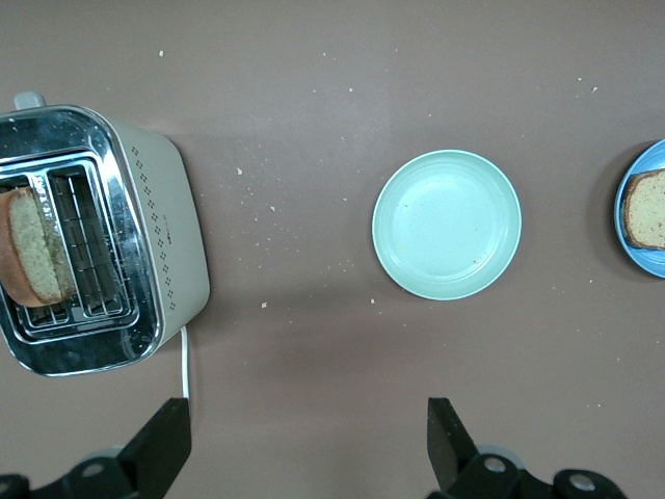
> which one's farther from the fingertips, the toaster at <107, 179> or the blue plate at <447, 222>?
(A) the blue plate (B) the toaster
A
> Please indicate whether the slice at <35, 272> is to the left or right of the robot's gripper in the image.
(A) right (B) left
B
> What depth direction, closer to the camera or farther from it, takes the blue plate at <447, 222> to the slice at <35, 272>?
(A) farther (B) closer
B
> What vertical direction in the picture is the toaster at <107, 179> from the slice at <35, 272>, up or down?
(A) down (B) up
B
